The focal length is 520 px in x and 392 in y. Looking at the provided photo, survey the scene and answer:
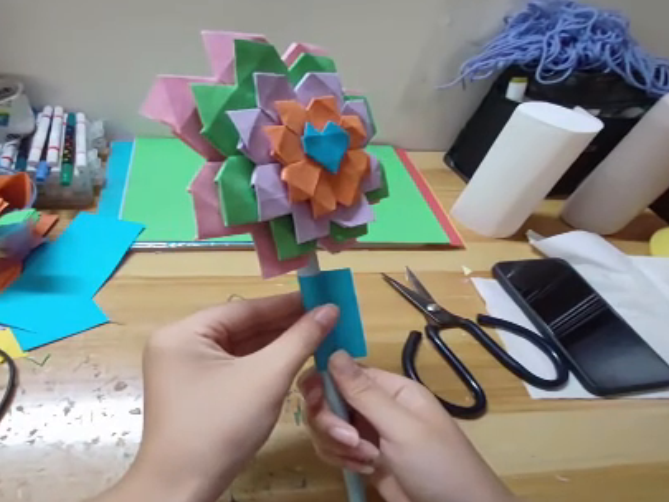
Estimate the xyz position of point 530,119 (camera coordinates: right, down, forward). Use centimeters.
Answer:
(15.0, -13.7, 43.6)

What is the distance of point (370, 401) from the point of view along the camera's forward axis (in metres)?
0.248

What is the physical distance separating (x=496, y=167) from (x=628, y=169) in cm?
12.0

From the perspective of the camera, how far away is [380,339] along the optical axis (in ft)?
1.314

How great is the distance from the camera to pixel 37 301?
35.8 cm

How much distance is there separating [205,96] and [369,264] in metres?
0.301

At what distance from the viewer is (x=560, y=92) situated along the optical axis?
49.4 centimetres

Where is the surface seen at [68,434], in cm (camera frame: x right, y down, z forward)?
(-16.0, 14.7, 29.5)

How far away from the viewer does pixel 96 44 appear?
44.3 cm

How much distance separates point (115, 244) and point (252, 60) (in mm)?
280

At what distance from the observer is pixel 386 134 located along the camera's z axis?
62.1 centimetres

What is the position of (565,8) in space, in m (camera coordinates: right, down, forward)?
(0.193, -0.276, 0.478)

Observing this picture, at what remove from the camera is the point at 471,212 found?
52.1 cm

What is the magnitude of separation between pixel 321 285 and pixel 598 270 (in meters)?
0.334

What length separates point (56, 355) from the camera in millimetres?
335

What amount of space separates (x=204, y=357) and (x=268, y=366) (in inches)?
1.04

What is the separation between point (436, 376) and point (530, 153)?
0.806 ft

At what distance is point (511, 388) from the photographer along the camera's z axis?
0.391 metres
